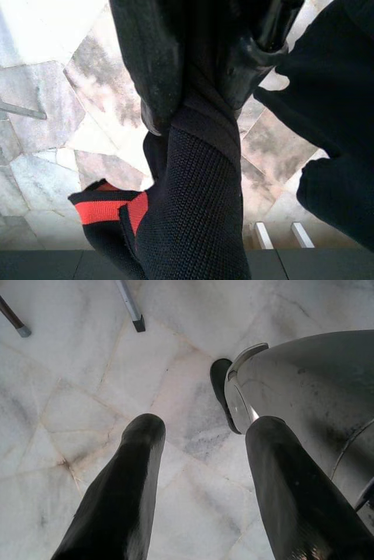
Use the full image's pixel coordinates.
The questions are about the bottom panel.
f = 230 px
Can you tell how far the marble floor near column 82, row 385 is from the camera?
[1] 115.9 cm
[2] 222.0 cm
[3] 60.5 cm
[3] 60.5 cm
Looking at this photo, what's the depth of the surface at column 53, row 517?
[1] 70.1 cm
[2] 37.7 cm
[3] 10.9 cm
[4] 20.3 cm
[1] 70.1 cm
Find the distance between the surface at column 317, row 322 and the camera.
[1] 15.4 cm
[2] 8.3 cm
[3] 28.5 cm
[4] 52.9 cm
[4] 52.9 cm
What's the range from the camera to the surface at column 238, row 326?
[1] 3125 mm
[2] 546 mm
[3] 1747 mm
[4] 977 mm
[2] 546 mm
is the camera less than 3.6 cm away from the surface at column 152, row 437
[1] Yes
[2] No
[2] No
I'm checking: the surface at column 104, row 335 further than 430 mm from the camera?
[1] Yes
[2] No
[1] Yes
